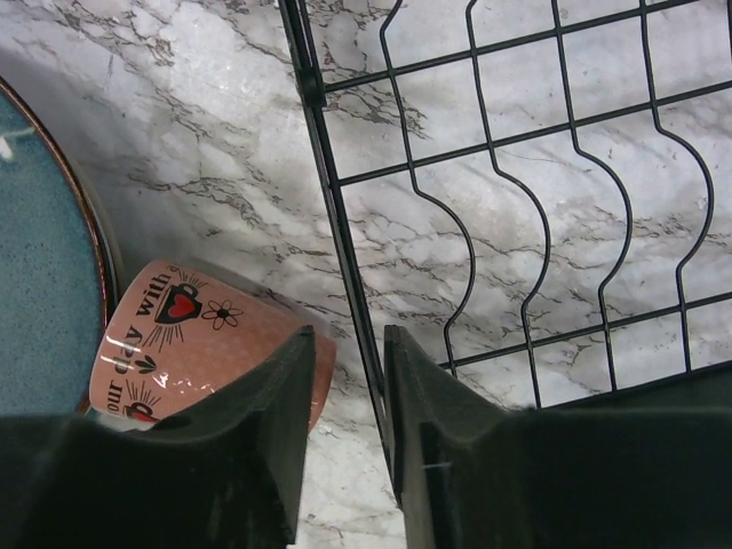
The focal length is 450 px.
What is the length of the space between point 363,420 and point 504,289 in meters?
0.103

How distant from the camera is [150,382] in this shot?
168mm

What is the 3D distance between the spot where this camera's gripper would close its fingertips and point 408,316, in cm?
8.7

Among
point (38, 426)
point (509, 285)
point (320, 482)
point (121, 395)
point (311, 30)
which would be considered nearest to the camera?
point (38, 426)

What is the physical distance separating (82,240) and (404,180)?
0.454 ft

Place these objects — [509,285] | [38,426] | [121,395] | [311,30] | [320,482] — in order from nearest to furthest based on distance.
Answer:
1. [38,426]
2. [121,395]
3. [311,30]
4. [509,285]
5. [320,482]

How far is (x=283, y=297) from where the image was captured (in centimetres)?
23.0

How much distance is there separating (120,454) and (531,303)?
218 millimetres

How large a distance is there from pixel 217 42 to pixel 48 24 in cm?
7.7

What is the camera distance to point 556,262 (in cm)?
22.6

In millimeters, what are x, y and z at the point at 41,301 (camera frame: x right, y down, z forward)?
(-138, 10, 186)

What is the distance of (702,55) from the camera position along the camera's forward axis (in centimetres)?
20.5

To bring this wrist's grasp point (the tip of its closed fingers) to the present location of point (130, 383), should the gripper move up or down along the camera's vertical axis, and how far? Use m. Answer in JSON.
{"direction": "down", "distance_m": 0.020}

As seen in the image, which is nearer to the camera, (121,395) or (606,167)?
(121,395)

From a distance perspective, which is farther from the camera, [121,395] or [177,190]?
[177,190]

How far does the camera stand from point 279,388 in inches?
3.63

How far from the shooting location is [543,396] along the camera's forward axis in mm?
242

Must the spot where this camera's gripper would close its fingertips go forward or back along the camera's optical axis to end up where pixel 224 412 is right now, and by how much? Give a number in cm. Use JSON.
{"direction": "back", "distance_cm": 7.0}

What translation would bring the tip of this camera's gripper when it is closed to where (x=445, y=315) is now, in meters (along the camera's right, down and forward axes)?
(0.045, 0.000, 0.083)

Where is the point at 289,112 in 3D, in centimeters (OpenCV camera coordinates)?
(-3.8, -7.8, 21.1)

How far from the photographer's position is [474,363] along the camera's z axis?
0.779 ft

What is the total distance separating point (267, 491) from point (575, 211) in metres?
0.199

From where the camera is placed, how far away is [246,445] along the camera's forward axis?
0.220 ft

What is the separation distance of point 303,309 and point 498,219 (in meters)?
0.108

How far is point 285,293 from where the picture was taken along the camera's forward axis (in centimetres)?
22.9

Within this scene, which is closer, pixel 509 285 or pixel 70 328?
pixel 70 328

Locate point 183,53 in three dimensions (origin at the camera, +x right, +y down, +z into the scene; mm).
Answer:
(-86, -104, 205)
